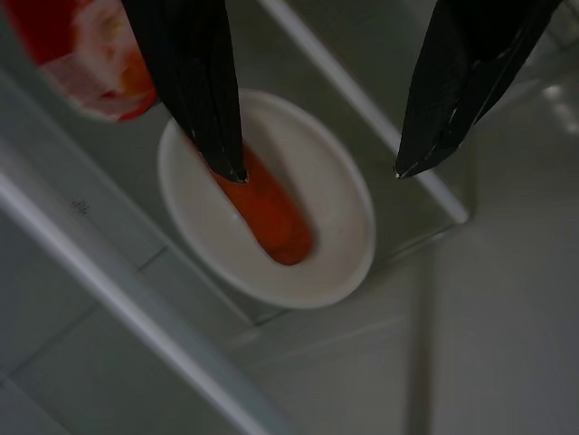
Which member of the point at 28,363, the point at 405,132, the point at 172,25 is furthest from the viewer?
the point at 28,363

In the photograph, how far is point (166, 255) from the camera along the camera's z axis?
0.397 m

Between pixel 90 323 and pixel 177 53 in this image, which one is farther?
pixel 90 323

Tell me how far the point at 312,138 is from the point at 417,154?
0.120 metres

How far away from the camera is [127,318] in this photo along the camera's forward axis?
0.118m

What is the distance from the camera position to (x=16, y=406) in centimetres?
31.1

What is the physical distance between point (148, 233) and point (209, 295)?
0.319 ft

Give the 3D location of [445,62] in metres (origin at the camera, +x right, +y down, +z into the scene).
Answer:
(0.032, -0.033, 0.073)

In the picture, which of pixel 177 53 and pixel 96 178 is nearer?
pixel 177 53

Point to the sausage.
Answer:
(272,212)

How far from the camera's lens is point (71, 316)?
13.54 inches

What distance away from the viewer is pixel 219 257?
0.822 ft

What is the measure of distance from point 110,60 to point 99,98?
0.076 feet

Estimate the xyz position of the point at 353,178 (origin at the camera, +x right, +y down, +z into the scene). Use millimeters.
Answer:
(37, -26, 209)

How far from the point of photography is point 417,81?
85mm

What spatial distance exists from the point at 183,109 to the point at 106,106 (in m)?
0.166

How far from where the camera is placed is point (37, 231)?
4.51 inches

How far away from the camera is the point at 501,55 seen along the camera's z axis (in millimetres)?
63
